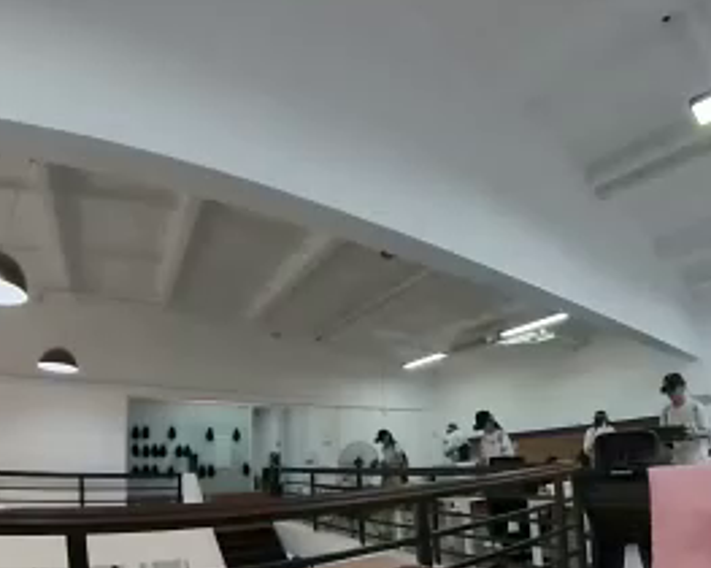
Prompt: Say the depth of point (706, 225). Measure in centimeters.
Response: 329.1 cm

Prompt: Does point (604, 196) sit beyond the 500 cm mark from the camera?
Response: no

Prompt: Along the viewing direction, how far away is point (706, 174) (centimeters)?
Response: 275.1 cm

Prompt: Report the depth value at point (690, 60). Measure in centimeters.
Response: 204.7 cm

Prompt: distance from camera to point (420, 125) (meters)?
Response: 2.265 m

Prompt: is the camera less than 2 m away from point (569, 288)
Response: no

